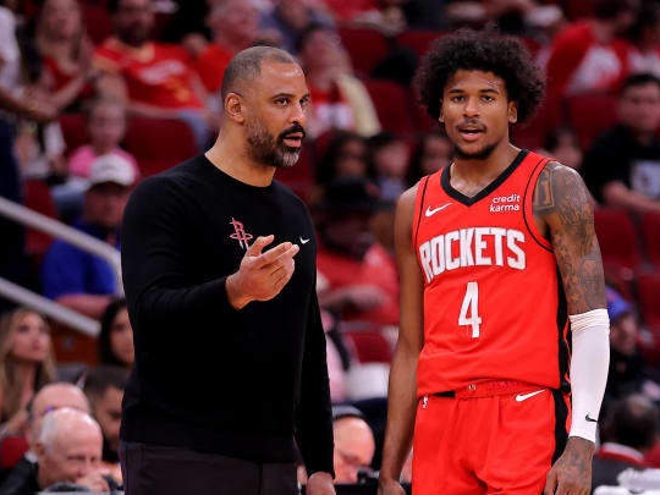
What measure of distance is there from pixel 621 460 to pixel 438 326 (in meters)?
5.25

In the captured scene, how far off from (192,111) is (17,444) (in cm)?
787

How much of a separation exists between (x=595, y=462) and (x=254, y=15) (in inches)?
330

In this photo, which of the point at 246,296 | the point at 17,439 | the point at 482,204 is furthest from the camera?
the point at 17,439

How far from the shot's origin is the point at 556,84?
24.1m

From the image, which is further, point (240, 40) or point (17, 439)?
point (240, 40)

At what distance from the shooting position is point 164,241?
6970mm

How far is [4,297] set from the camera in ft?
48.5

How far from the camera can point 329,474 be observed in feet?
25.3

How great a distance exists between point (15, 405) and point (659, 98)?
9068 mm

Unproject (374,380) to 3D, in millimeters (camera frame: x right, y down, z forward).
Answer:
(242, 723, 15218)

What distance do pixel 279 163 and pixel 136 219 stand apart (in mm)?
488

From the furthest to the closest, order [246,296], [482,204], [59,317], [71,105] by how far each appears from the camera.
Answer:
[71,105]
[59,317]
[482,204]
[246,296]

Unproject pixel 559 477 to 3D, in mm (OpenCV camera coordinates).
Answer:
(586, 587, 7166)

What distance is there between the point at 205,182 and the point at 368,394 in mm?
7984

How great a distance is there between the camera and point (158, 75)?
19661mm

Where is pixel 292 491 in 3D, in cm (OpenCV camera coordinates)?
(-10, 64, 737)

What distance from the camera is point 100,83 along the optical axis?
1890 cm

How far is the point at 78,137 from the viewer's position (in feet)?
61.1

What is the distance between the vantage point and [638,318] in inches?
777

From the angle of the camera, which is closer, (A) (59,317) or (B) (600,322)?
(B) (600,322)

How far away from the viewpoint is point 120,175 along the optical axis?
1570cm

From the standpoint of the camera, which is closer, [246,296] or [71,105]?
[246,296]
